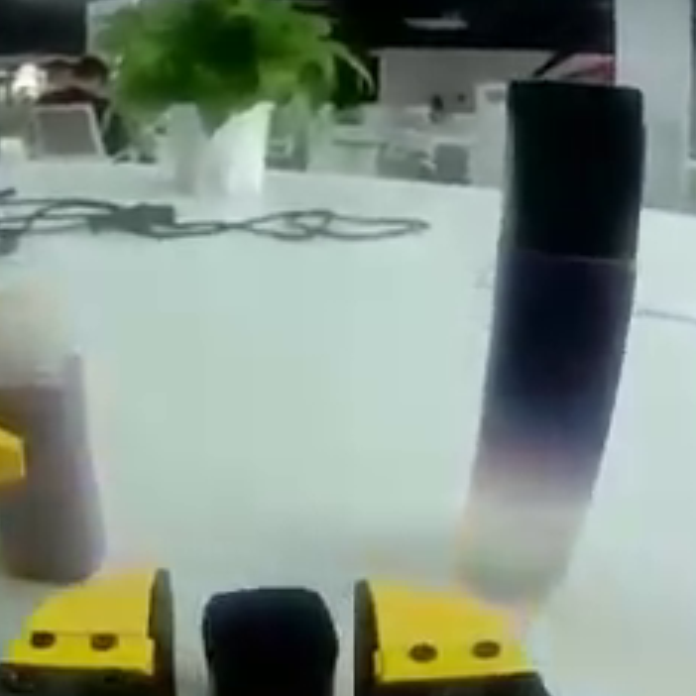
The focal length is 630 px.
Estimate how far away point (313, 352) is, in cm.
30.8
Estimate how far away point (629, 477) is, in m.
0.188
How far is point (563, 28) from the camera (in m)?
4.316
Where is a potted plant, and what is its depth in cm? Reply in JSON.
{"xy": [221, 52], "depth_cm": 77.2}
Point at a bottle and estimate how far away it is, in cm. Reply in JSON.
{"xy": [572, 176], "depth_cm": 11.6}
